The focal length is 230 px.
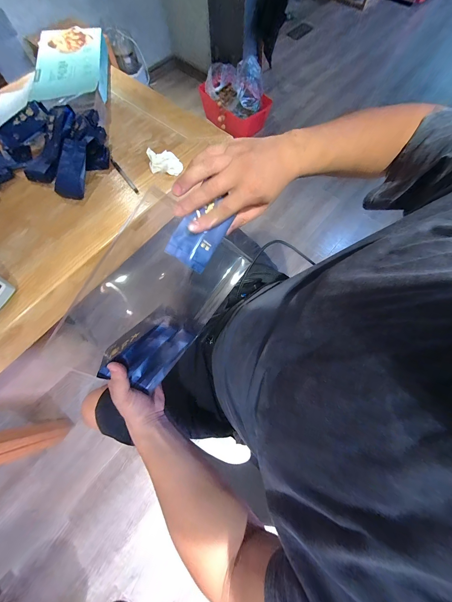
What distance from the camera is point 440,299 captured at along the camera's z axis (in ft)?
0.53

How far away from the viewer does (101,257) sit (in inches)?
21.81

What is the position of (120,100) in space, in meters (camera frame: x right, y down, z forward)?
(-0.322, -0.625, 0.715)

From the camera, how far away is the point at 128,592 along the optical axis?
2.828ft

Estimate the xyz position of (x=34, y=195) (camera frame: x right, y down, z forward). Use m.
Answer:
(-0.471, -0.264, 0.585)

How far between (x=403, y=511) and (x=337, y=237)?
151.0cm

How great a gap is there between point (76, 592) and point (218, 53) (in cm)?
333.1

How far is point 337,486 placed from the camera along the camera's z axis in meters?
0.17

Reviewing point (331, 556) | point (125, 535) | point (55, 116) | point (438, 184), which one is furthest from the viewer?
point (125, 535)

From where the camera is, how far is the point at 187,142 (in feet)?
2.11

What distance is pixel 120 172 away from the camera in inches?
23.90

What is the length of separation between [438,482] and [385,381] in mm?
55

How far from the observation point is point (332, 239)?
1417 mm

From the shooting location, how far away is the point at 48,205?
57.4 centimetres

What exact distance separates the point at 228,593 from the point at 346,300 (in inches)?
13.50

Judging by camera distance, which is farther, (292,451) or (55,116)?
(55,116)

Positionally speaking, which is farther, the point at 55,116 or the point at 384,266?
the point at 55,116

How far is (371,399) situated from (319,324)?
0.10 m

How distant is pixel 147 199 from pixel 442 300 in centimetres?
59.9

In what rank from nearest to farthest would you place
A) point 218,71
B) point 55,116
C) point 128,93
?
point 55,116, point 128,93, point 218,71

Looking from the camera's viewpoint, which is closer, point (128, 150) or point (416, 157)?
point (416, 157)

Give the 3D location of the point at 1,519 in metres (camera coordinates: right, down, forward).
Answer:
(-0.889, 0.869, 0.971)

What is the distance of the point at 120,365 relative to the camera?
1.124 ft
